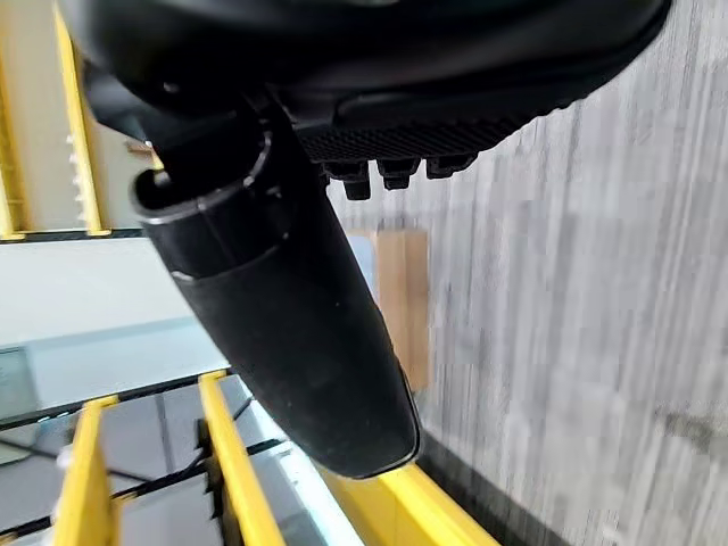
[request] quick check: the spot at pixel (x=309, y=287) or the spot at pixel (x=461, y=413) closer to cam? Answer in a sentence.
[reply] It looks like the spot at pixel (x=309, y=287) is nearer.
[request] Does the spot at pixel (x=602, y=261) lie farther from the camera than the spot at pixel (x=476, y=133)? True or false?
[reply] true
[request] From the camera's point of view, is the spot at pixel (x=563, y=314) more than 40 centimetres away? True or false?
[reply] true
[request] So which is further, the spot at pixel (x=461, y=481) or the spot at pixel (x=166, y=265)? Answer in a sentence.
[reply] It's the spot at pixel (x=461, y=481).
